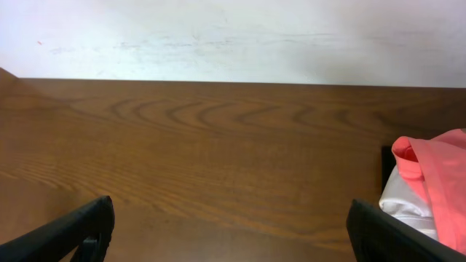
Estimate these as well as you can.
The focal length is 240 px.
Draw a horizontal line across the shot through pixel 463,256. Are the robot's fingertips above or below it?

above

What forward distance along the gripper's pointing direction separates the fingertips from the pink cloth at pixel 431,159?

197 mm

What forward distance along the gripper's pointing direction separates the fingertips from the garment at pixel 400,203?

184 mm

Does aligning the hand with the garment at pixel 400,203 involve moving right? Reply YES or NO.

YES

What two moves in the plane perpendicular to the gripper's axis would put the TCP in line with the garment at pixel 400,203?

right: 235 mm / down: 157 mm

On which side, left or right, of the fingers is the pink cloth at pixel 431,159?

right

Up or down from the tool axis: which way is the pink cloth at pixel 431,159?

down

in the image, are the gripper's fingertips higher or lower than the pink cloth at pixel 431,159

lower

